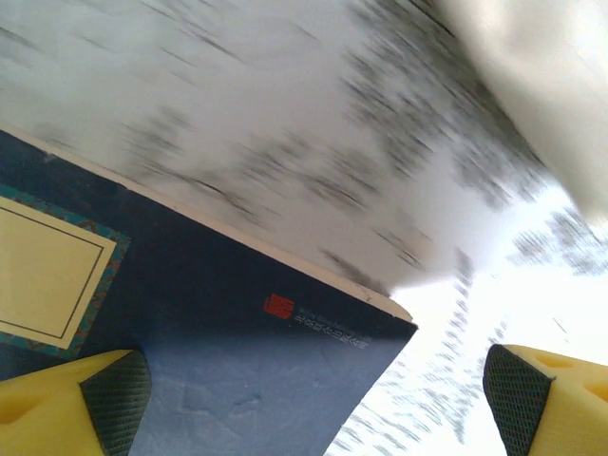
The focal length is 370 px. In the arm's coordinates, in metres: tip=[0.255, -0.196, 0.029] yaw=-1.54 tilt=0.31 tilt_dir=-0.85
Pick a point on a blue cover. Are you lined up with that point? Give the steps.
Blue cover: pixel (264, 355)
Spot straight below the gripper: (307, 347)
Error right in the image ≈ -0.012 m
Error up in the image ≈ -0.001 m
Image right, in the arm's axes = (cos(yaw), sin(yaw)) = (cos(-1.54), sin(-1.54)) = (0.031, -1.000)
Image up, in the arm's axes = (-sin(yaw), cos(yaw)) = (1.000, 0.031)
Move = error right · image right + error up · image up = -0.012 · (0.031, -1.000) + (-0.001) · (1.000, 0.031) = (-0.001, 0.012) m
Target = tip + move = (0.255, -0.196) + (-0.001, 0.012) = (0.254, -0.184) m
Distance to move = √((-0.001)² + 0.012²) = 0.012 m
Lined up (within 0.02 m)? 0.012 < 0.02, so yes
